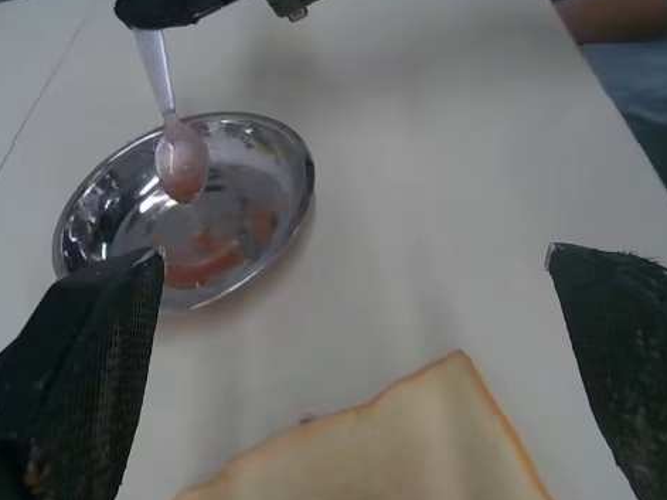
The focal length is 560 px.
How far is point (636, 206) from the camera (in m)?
0.244
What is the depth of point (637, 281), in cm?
7.6
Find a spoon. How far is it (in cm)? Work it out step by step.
Position in the image: (180, 153)
Edges: (160, 30), (188, 202)
Apparent size = √((188 − 160)² + (202 − 30)²) = 174 px
Actual size ≈ 8.9 cm
Distance from the camera = focal length × actual size / apparent size = 560 × 8.9 / 174 = 28.6 cm
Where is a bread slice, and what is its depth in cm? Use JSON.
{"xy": [419, 469], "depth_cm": 18.3}
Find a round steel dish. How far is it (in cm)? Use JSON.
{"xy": [221, 238], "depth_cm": 28.8}
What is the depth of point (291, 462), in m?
0.194
